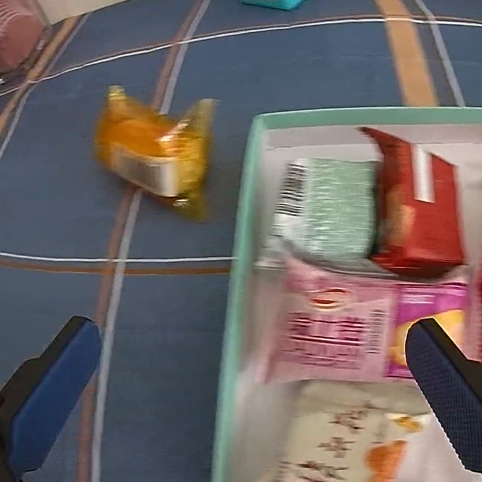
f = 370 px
Is a leftward move in the image the correct choice for getting from the red pouch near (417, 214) to the green packet near (324, 214)? Answer in JSON. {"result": "yes"}
In the camera's image, would moving the red pouch straight to the right head it toward the green packet near (324, 214)? Answer in JSON. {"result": "no"}
